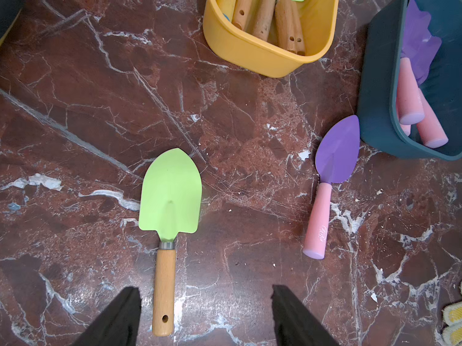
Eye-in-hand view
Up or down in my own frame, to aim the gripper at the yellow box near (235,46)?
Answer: up
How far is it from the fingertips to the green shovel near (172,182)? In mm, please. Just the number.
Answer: 168
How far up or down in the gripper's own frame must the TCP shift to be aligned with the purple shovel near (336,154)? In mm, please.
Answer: 21 down
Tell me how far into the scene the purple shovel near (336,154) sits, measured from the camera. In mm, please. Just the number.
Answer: 317
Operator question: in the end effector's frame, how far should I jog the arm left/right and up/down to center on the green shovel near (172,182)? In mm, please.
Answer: 39 to the left / 27 down
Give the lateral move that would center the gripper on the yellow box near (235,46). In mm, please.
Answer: 36 to the right
